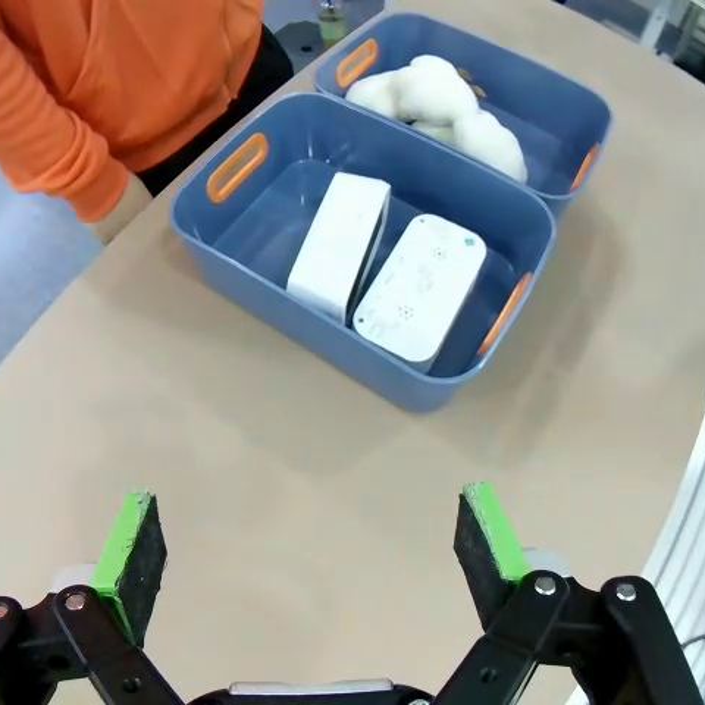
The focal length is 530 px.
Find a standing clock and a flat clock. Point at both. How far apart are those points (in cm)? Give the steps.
Standing clock: pixel (340, 247), depth ~ 40.5 cm
Flat clock: pixel (422, 288), depth ~ 41.3 cm
Gap across the image ~ 7.2 cm
Depth gap = 41.3 - 40.5 = 0.8 cm
Distance = sqrt(gap across the image**2 + depth gap**2) = sqrt(7.2**2 + 0.8**2) = 7.2 cm
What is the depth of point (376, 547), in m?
0.396
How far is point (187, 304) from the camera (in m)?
0.483
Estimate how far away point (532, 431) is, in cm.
42.7
